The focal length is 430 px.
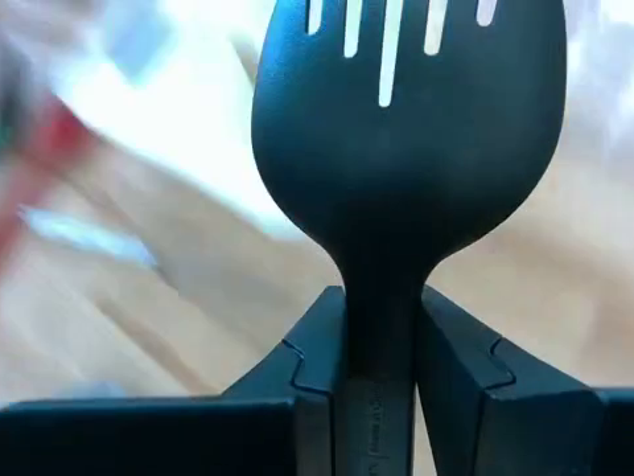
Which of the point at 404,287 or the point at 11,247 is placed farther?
the point at 11,247

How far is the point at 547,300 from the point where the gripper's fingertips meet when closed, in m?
0.158

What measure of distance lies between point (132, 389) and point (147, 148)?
0.598ft

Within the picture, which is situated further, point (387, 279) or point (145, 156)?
point (145, 156)

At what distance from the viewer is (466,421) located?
0.216 ft

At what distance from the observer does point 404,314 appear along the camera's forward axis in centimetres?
8.8

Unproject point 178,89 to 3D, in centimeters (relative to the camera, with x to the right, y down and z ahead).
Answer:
(-10.2, -11.1, 32.6)

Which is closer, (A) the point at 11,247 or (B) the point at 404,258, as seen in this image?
(B) the point at 404,258

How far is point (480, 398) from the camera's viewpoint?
0.197 ft

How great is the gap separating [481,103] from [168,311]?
0.874 feet

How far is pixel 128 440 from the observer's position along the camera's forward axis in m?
0.036

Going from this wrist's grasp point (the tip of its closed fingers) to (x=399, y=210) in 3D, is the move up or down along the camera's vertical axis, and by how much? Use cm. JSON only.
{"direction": "up", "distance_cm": 2.3}

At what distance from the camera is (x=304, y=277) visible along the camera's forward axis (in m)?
0.273

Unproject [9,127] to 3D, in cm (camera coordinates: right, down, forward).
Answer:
(-28.7, -10.3, 41.7)

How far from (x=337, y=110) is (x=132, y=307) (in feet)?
0.890

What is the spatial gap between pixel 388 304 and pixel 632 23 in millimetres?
292

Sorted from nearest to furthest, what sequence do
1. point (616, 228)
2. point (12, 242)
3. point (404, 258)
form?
point (404, 258) < point (616, 228) < point (12, 242)

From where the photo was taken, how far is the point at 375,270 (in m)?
0.087

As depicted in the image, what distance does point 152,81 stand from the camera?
0.309 m

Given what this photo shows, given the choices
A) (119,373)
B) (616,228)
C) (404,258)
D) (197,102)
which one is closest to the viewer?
(404,258)

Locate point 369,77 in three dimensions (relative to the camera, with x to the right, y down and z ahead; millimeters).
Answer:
(10, -30, 79)

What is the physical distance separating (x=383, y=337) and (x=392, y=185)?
31mm

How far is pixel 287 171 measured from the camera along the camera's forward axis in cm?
8.8

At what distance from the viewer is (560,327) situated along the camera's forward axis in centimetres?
21.7

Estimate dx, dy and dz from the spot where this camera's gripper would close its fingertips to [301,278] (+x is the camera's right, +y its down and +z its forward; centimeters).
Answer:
(-2.7, 0.8, 16.5)

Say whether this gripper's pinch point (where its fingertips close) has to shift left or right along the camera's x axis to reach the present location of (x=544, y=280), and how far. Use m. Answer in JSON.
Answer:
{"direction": "right", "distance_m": 0.107}

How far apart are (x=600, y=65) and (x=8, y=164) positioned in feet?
1.568
